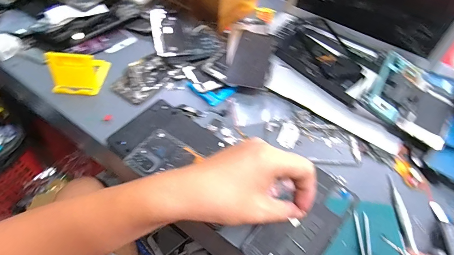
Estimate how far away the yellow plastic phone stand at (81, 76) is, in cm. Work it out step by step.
Opposite edges: (45, 60), (111, 65)
True span: about 11.2 cm
Span in pixels = sqrt((111 - 45)^2 + (65 - 60)^2) = 66 px
Focal length: about 280 px
Distance = focal length * true span / span in pixels = 280 * 11.2 / 66 = 47.5 cm
